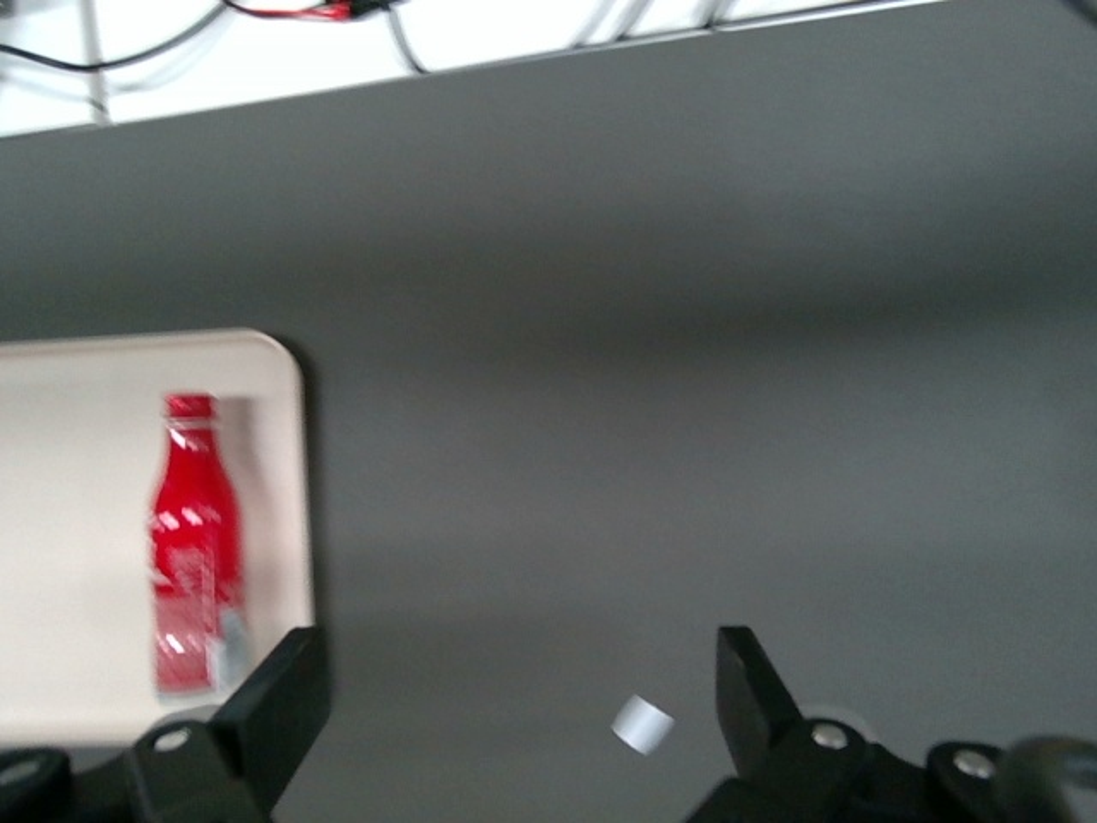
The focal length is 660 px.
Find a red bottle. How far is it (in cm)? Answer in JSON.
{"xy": [196, 515], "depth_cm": 40.5}
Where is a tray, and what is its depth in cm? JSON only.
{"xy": [81, 436], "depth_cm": 44.8}
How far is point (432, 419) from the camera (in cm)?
43.1
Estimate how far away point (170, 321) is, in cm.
44.5
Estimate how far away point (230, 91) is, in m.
0.444
